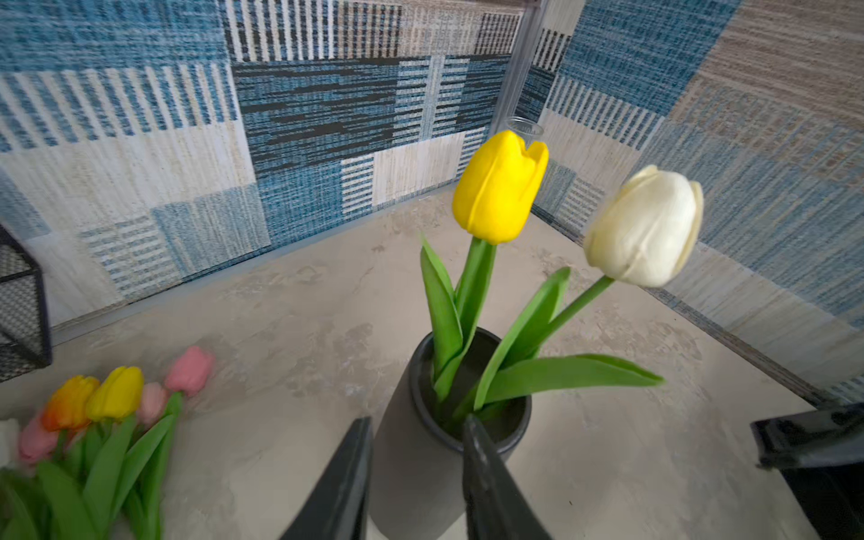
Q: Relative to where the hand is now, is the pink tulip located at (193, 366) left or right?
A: left
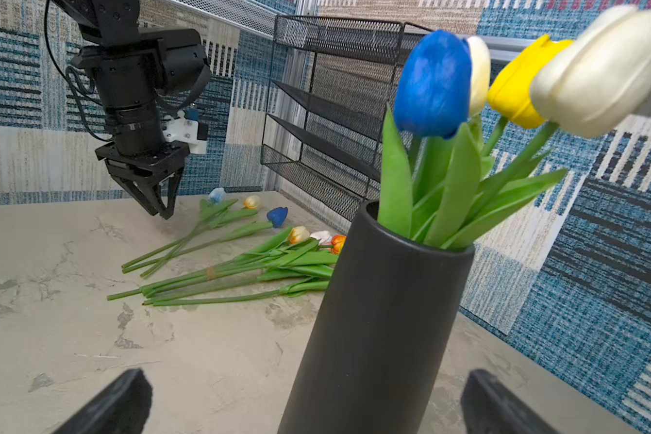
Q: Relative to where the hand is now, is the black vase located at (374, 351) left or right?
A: right
